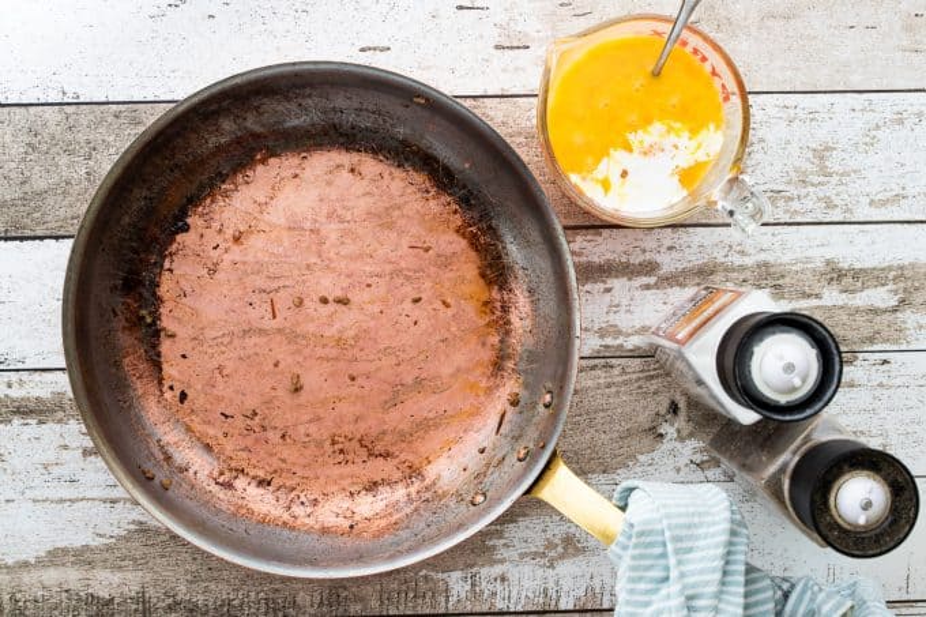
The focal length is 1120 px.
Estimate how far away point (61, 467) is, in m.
0.670
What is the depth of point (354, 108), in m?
0.652
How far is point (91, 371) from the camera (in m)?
0.641
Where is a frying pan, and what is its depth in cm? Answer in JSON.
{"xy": [279, 128], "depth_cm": 65.5}
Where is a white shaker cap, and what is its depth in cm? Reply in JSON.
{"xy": [785, 367], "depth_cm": 56.4}
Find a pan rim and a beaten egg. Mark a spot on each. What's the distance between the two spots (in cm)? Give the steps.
Pan rim: pixel (135, 482), depth ≈ 64.0 cm
Beaten egg: pixel (633, 123), depth ≈ 62.4 cm
Offset in the image plane ≈ 34.7 cm
Depth offset = 64.0 − 62.4 = 1.6 cm
Straight-line distance = √(offset in the image plane² + depth offset²) = √(34.7² + 1.6²) = 34.7 cm
